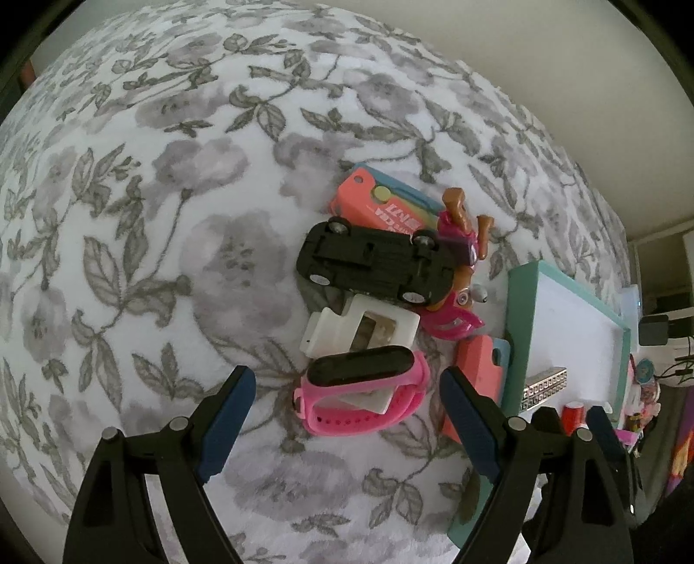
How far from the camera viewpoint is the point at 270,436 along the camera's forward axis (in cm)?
12.4

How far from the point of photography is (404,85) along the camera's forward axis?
0.182 meters

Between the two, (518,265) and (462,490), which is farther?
(518,265)

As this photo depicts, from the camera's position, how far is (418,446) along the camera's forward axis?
0.143 m

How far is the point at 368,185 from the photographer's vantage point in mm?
135

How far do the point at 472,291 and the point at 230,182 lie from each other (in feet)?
0.487

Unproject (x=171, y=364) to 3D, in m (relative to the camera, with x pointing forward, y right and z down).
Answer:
(0.116, -0.092, 0.035)

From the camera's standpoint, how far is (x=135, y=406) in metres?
0.106

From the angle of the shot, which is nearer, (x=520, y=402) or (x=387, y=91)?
(x=520, y=402)

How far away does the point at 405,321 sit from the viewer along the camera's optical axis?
0.393 ft

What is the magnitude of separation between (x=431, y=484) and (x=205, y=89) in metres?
0.334

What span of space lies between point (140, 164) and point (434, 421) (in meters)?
0.255

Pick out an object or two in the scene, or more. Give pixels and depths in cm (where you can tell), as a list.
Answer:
- teal-rimmed white tray (518, 313): 15.7 cm
- pink watch (365, 393)
- overturned black toy car (373, 263): 12.1 cm
- coral case (373, 204): 13.4 cm

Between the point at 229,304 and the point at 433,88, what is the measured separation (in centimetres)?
26.6

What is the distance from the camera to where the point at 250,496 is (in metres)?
0.115

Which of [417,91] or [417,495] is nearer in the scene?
[417,495]

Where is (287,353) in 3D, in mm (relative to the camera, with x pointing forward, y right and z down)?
(133, -30, 28)

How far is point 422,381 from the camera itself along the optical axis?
0.104 metres
